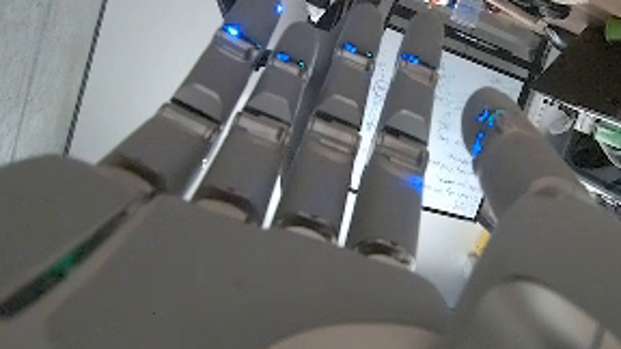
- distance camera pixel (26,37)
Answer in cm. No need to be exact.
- About 137 centimetres.
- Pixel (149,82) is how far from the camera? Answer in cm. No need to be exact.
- I'd estimate 237 centimetres.
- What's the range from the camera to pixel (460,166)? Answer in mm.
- Depth: 2465 millimetres.
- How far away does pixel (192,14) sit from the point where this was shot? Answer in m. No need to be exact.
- It's about 2.31 metres away.
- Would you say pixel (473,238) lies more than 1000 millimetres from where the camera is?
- yes
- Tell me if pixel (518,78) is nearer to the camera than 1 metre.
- no
